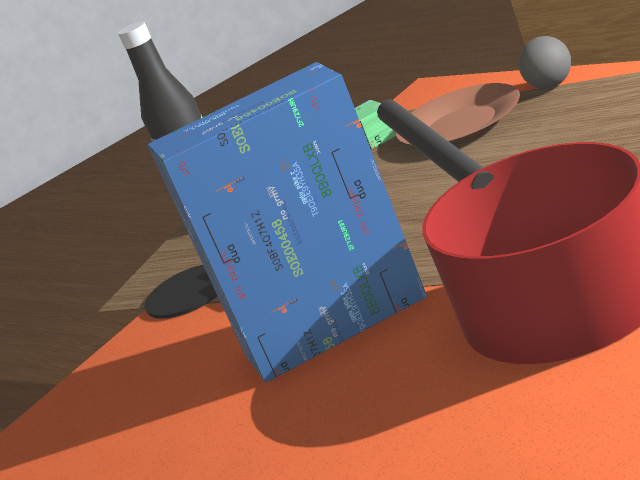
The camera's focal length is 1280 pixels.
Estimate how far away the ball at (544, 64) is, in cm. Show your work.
Physical size ~ 5.5 cm
Edge pixels: (544, 36), (544, 88)
Size in pixels = 88 - 36 = 52 px
Depth = focal length * physical size / size in pixels = 1280 * 5.5 / 52 = 135.4 cm
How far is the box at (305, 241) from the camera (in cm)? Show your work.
Physical size ~ 21.9 cm
Edge pixels: (239, 99), (350, 337)
Size in pixels = sqrt((350 - 239)**2 + (337 - 99)**2) = 263 px
Depth = focal length * physical size / size in pixels = 1280 * 21.9 / 263 = 106.6 cm
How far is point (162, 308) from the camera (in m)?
1.253
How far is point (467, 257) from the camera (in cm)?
91.6
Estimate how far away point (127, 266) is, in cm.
351.0
